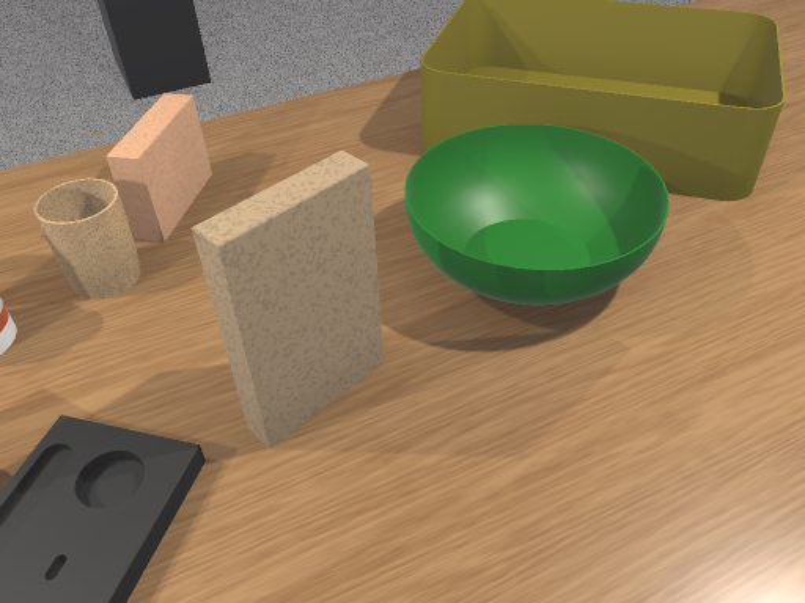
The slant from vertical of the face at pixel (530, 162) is 29°.
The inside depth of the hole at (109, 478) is 0.9 centimeters.
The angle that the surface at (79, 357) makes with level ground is 0°.
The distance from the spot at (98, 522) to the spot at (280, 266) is 17.4 centimeters.
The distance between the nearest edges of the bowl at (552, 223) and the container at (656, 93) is 3.0 centimeters.
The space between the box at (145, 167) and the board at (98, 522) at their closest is 19.8 centimeters.
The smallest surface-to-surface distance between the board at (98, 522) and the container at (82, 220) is 12.7 centimeters.
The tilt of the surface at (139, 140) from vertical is 89°.
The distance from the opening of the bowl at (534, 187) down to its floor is 6.5 centimeters.
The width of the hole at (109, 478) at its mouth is 3.9 centimeters.
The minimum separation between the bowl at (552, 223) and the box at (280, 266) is 6.3 centimeters.
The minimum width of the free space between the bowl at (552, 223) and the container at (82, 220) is 21.1 centimeters.
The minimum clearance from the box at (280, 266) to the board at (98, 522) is 3.3 centimeters.
